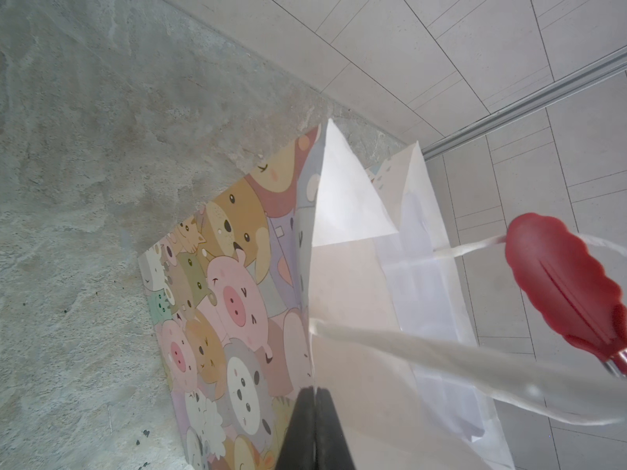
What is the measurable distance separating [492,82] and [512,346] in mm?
623

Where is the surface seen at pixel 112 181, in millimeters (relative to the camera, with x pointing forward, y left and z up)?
(275, 210, 52)

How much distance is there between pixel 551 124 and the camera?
2.215 ft

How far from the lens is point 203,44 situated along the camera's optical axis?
1.291 ft

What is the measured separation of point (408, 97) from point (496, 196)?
37.1 centimetres

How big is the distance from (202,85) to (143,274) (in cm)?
25.8

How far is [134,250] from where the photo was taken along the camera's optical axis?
0.894ft

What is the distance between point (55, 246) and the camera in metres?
0.233

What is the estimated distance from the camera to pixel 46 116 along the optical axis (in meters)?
0.253

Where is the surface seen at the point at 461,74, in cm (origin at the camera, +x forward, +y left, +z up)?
(59.4, -32.3, 32.5)

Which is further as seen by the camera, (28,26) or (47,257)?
(28,26)

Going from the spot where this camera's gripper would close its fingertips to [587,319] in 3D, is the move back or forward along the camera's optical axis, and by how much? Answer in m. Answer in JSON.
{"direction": "forward", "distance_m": 0.066}

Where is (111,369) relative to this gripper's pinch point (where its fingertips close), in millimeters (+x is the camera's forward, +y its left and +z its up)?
(145, 187, -61)

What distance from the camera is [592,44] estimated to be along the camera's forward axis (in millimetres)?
559

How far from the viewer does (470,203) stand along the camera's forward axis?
0.799 meters

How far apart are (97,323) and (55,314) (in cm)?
3.1

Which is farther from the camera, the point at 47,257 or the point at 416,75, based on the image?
the point at 416,75

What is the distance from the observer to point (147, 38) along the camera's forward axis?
33.9 centimetres

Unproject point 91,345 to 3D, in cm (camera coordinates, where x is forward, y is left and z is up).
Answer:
(23.2, 20.3, -9.4)

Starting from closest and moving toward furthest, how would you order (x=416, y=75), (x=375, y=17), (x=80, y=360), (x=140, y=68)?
1. (x=80, y=360)
2. (x=140, y=68)
3. (x=375, y=17)
4. (x=416, y=75)

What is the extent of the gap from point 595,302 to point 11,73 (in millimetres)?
483

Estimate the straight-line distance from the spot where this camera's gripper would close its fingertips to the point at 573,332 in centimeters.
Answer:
17.9

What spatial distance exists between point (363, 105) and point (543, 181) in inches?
19.39

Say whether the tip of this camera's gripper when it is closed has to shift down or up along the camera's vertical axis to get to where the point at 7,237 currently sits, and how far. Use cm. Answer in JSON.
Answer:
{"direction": "up", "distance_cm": 5.4}

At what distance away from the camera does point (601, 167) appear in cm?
60.7

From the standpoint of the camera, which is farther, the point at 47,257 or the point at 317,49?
the point at 317,49

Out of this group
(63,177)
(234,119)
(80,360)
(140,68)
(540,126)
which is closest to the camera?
(80,360)
